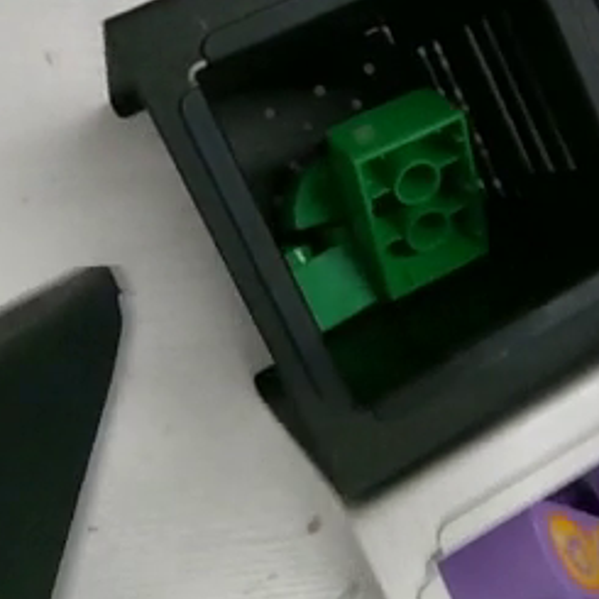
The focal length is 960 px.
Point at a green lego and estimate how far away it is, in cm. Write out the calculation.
Location: (402, 167)
Endpoints: (350, 217), (475, 166)
Size in the image = sqrt((475 - 350)**2 + (217 - 166)**2) = 135 px
Physical size ~ 3.6 cm
Depth = focal length * physical size / size in the image = 960 * 3.6 / 135 = 25.6 cm
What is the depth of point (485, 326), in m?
0.206
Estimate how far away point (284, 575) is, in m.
0.314
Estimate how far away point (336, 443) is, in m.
0.190
